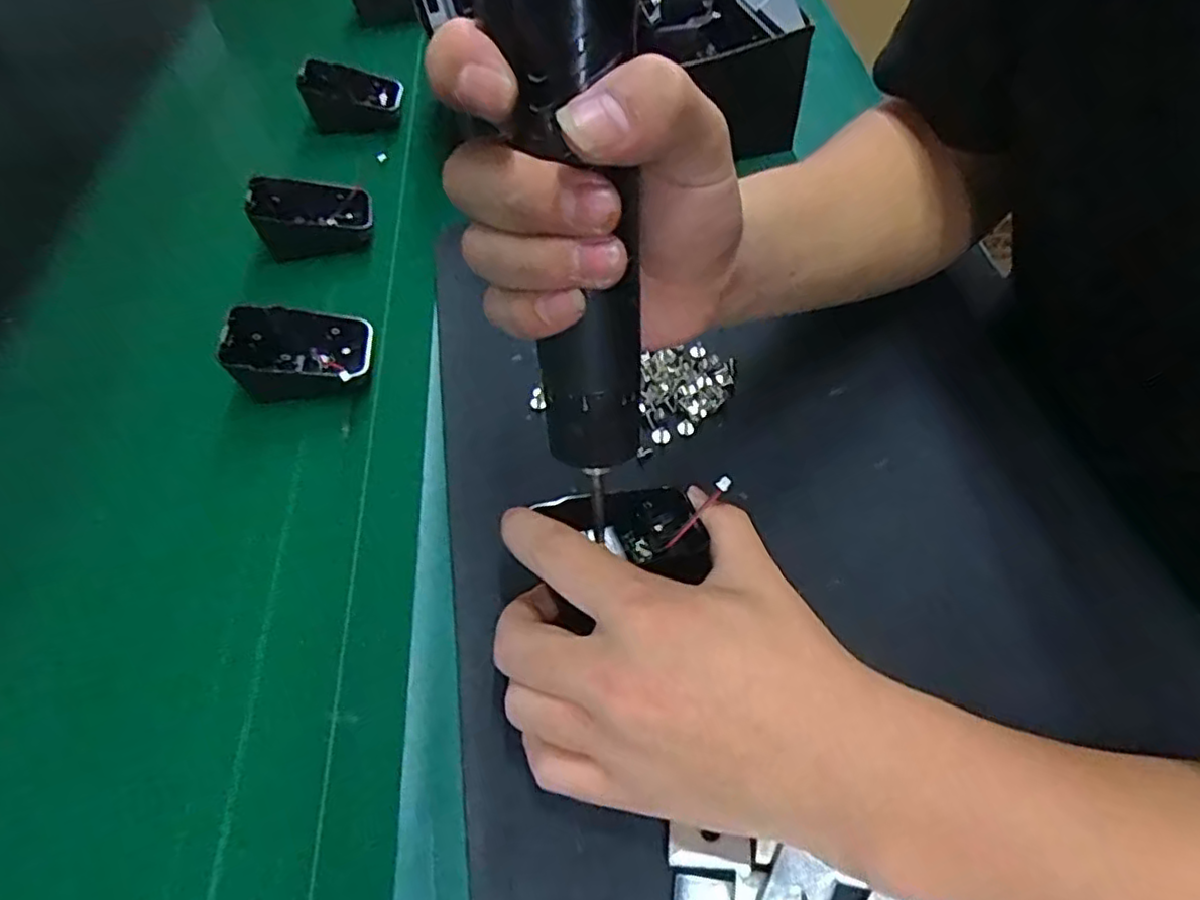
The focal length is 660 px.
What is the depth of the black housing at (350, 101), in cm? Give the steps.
Edge pixels: (296, 85), (402, 106)
True span ≈ 8.1 cm
Apparent span = √((402 − 296)² + (106 − 85)²) = 108 px
Distance from the camera = focal length × true span / apparent span = 660 × 8.1 / 108 = 49.5 cm
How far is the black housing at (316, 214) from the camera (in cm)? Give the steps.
Edge pixels: (246, 214), (373, 223)
True span ≈ 8.1 cm
Apparent span = √((373 − 246)² + (223 − 214)²) = 127 px
Distance from the camera = focal length × true span / apparent span = 660 × 8.1 / 127 = 42.1 cm
